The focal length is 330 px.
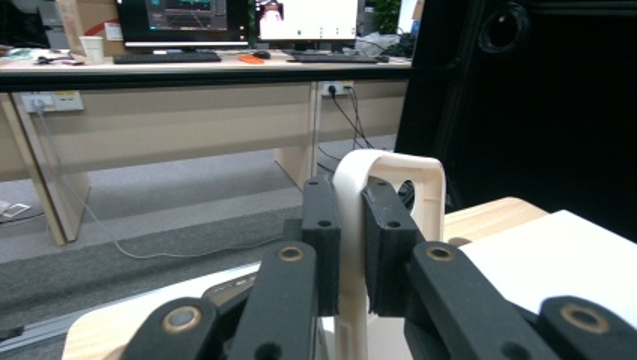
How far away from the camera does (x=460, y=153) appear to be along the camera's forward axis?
147.5 centimetres

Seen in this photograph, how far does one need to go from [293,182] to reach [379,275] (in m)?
2.021

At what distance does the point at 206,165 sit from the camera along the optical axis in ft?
7.400

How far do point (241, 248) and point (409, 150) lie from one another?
0.925m

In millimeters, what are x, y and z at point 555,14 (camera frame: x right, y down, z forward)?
(769, -540, 1049)

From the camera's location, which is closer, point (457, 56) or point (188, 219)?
point (457, 56)

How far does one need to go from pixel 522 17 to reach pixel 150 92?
4.693 ft

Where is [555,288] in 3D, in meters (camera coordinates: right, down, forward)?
(0.315, 0.144, 0.429)

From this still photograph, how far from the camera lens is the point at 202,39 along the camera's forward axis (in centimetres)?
167.4

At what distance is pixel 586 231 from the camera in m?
0.549

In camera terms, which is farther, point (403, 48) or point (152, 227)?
point (403, 48)

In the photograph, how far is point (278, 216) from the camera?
5.741 feet

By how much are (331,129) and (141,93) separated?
3.006 ft

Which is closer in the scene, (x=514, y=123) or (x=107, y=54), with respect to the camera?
(x=514, y=123)

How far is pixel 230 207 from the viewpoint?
1799 millimetres

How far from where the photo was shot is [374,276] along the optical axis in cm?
8.2

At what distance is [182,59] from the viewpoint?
145.8 centimetres

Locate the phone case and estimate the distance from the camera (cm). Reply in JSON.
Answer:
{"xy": [352, 239], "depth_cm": 9.7}
